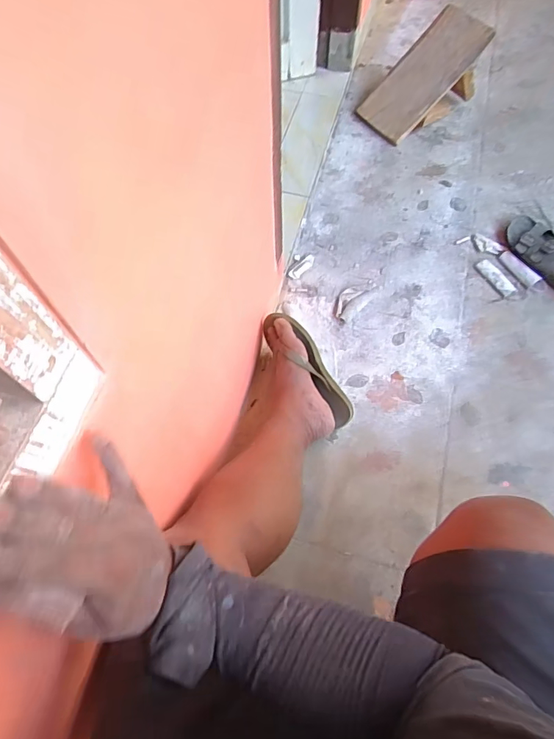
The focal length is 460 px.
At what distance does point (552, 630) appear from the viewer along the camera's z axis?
0.34 m

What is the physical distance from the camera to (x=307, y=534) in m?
0.80

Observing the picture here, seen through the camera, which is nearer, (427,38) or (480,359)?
(480,359)

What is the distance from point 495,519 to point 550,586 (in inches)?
2.51

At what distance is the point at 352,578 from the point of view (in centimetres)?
76.6

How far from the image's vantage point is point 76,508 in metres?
0.29

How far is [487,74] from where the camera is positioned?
4.531 ft

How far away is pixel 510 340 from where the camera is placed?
0.96 m

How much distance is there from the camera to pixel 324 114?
1.30 meters

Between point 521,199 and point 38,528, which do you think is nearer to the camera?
point 38,528

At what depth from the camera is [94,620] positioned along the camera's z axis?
0.943 ft

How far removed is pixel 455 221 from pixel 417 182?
0.506 feet

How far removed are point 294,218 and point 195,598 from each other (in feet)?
3.08

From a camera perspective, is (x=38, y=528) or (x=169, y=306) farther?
(x=169, y=306)

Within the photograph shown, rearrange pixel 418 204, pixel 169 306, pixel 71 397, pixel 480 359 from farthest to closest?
pixel 418 204, pixel 480 359, pixel 169 306, pixel 71 397

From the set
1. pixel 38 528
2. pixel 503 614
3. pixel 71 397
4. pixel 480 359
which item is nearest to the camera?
pixel 38 528

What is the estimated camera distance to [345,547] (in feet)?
2.58

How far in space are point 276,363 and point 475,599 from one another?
22.03 inches

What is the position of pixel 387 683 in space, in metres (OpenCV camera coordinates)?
(0.074, 0.213, 0.307)

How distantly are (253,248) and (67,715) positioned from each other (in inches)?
25.81

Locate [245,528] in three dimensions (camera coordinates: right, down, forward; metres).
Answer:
(-0.040, 0.200, 0.570)

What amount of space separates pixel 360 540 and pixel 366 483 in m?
0.10

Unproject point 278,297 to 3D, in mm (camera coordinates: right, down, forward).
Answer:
(3, -160, 1018)
